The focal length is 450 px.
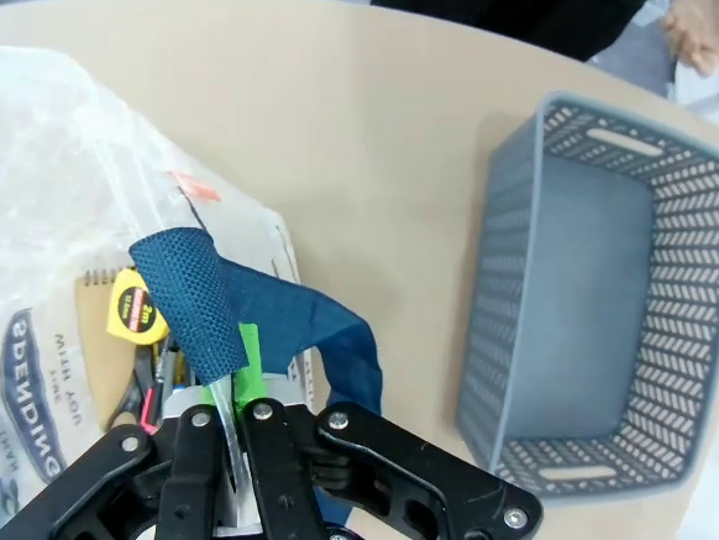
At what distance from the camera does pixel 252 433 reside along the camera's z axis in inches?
3.76

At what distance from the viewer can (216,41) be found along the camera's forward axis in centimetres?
30.9

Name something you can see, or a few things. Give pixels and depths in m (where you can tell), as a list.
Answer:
- dark grey basket (607, 325): 0.394 m
- yellow tape measure (137, 313)

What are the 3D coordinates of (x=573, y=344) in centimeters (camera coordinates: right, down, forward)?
(20.6, 7.1, 39.4)

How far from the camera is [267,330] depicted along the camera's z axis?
145 millimetres

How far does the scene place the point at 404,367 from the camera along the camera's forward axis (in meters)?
0.344

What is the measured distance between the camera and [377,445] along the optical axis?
99 mm

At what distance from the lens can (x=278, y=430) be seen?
0.096 meters

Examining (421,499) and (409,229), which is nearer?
(421,499)

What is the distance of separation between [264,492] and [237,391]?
4.2cm

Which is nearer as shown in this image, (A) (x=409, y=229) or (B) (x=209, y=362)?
(B) (x=209, y=362)

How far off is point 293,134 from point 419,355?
0.194m

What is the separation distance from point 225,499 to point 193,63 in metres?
0.324

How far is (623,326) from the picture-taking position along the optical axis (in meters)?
0.394

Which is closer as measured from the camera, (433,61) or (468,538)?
(468,538)

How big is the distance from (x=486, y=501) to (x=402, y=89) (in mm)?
303

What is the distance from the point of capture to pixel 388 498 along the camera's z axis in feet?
0.322

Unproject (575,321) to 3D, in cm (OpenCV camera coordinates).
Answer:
(20.7, 4.9, 39.5)
